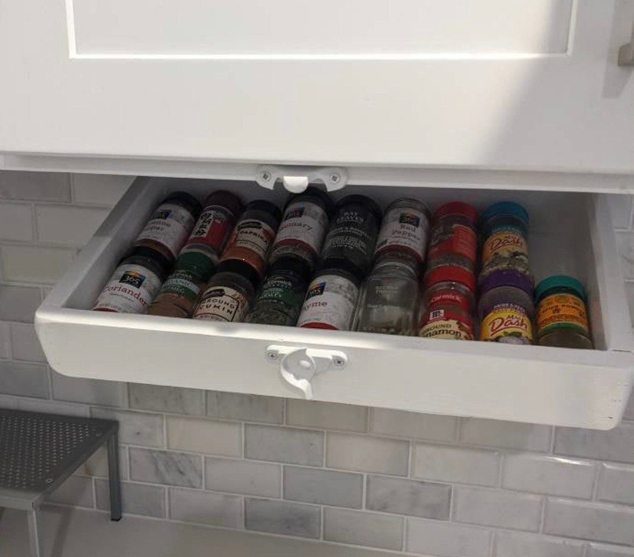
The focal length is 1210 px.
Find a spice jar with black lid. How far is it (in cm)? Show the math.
Position in the image: (352, 236)
Edge pixels: (343, 268), (363, 195)
Size in pixels = √((363 - 343)² + (268 - 195)²) = 76 px
Real size ≈ 7.5 cm
Depth = focal length · real size / size in pixels = 1210 · 7.5 / 76 = 119.4 cm
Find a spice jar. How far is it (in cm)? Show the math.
Position in the image: (303, 227)
Edge pixels: (272, 264), (320, 189)
Size in pixels = √((320 - 272)² + (264 - 189)²) = 89 px
Real size ≈ 8.9 cm
Depth = focal length · real size / size in pixels = 1210 · 8.9 / 89 = 121.0 cm
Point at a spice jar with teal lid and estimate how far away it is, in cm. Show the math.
Position in the image: (505, 239)
Edge pixels: (505, 200), (505, 270)
Size in pixels = 270 - 200 = 70 px
Real size ≈ 6.6 cm
Depth = focal length · real size / size in pixels = 1210 · 6.6 / 70 = 114.1 cm
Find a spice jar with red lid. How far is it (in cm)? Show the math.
Position in the image: (448, 304)
Edge pixels: (445, 338), (452, 265)
Size in pixels = √((452 - 445)² + (338 - 265)²) = 73 px
Real size ≈ 6.7 cm
Depth = focal length · real size / size in pixels = 1210 · 6.7 / 73 = 111.1 cm
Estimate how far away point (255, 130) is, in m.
1.012
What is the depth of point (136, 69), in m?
1.017
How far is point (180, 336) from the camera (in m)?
1.074
